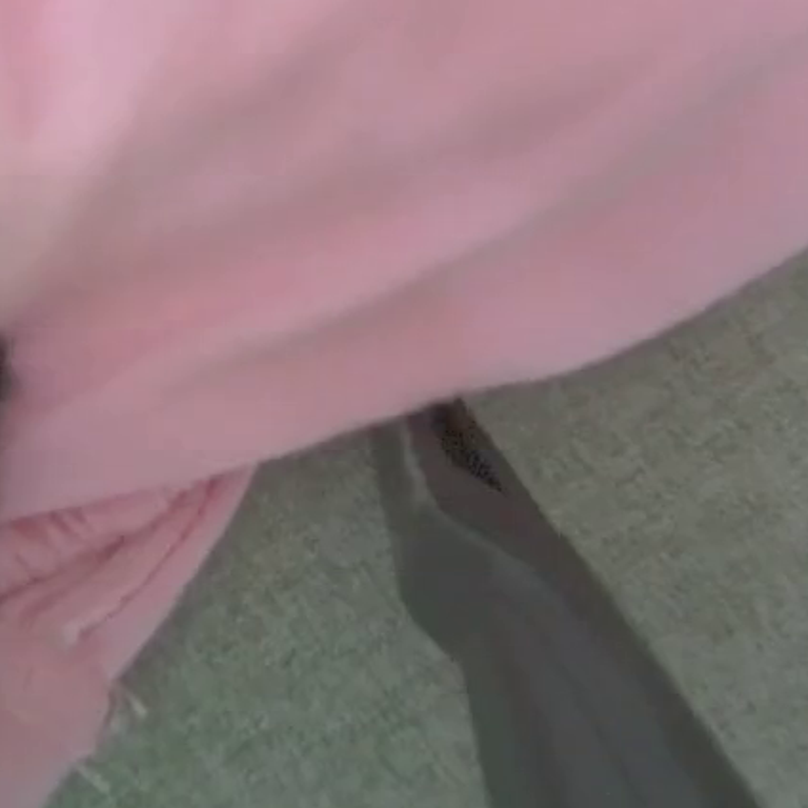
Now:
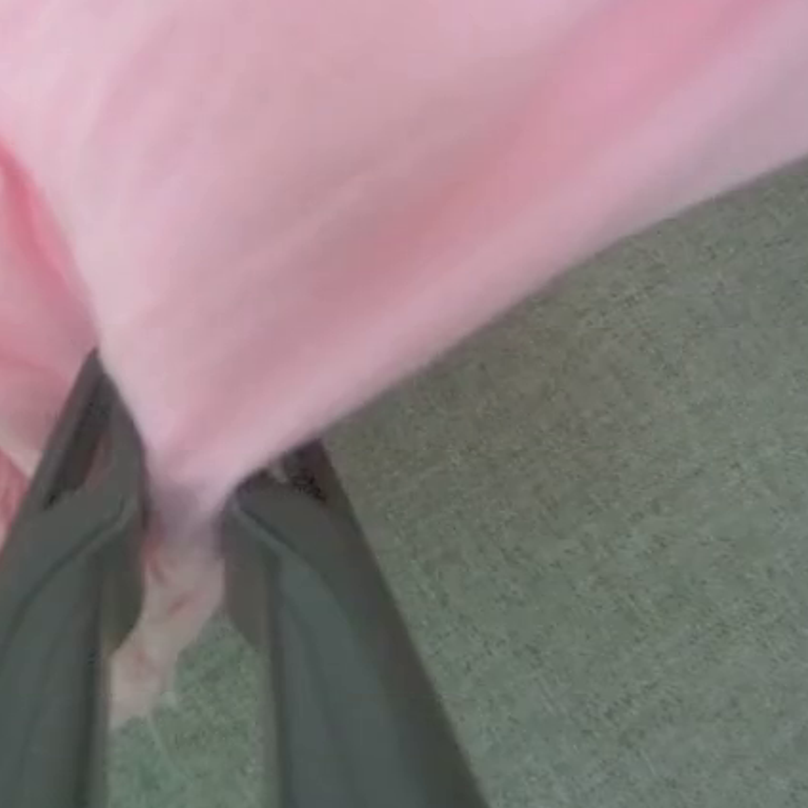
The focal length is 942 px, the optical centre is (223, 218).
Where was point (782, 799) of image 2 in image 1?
out of view
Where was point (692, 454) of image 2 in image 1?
out of view
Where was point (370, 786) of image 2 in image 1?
on the gripper
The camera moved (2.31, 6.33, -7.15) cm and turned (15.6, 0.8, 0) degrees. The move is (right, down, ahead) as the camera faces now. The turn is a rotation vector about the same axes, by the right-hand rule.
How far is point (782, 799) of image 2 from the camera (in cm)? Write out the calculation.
Same point in image 1: out of view, so can't triangulate
Depth ≈ 13.6 cm
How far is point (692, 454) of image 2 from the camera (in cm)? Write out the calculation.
Same point in image 1: out of view, so can't triangulate
Depth ≈ 14.9 cm
